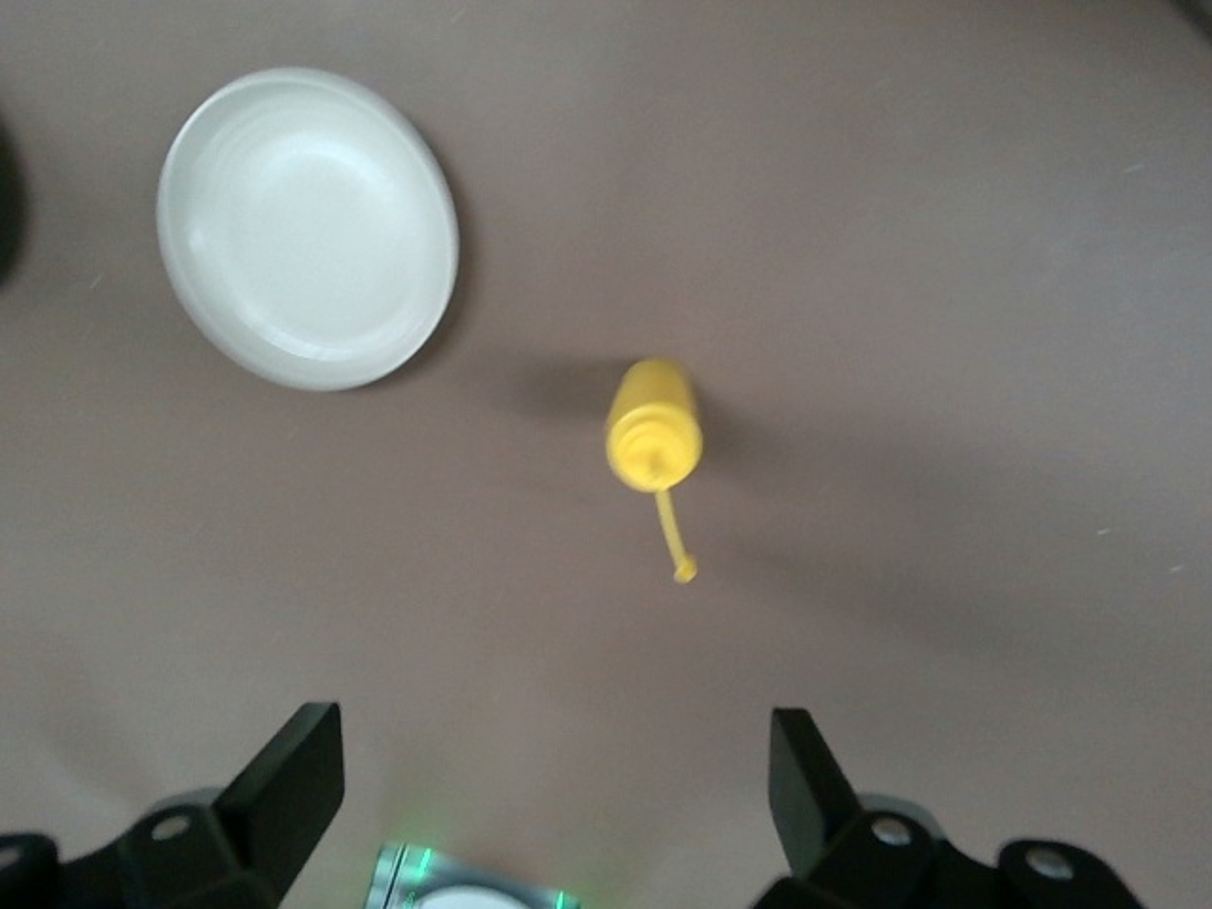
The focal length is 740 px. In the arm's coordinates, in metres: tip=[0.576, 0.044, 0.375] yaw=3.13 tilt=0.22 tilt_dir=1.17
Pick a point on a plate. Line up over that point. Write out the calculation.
Plate: pixel (309, 228)
Where the gripper would land: (622, 426)
Offset right in the image ~ -0.222 m
Offset up in the image ~ 0.104 m
Image right, in the arm's axes = (cos(yaw), sin(yaw)) = (cos(3.13), sin(3.13)) = (-1.000, 0.012)
Image up, in the arm's axes = (-sin(yaw), cos(yaw)) = (-0.012, -1.000)
Move = offset right * image right + offset up * image up = -0.222 * (-1.000, 0.012) + 0.104 * (-0.012, -1.000) = (0.221, -0.107) m
New position = tip + move = (0.576, 0.044) + (0.221, -0.107) = (0.797, -0.063) m
Distance to move = sqrt(0.221**2 + (-0.107)**2) = 0.246 m
Lined up already (within 0.02 m)? 0.246 >= 0.02, so no
